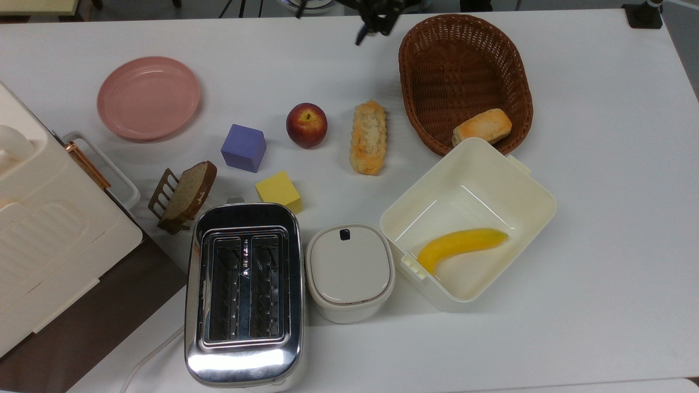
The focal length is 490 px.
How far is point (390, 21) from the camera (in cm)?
64.9
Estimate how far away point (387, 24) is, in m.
0.655
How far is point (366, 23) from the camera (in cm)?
66.1
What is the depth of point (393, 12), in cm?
63.3
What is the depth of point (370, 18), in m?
0.651
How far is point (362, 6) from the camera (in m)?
0.625
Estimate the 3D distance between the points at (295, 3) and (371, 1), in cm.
11.0
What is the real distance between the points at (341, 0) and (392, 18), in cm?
7.1
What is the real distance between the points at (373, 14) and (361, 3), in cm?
5.3
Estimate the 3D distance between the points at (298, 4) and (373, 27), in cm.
10.8
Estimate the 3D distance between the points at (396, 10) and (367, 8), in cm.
4.6
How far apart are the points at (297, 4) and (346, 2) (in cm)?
7.3
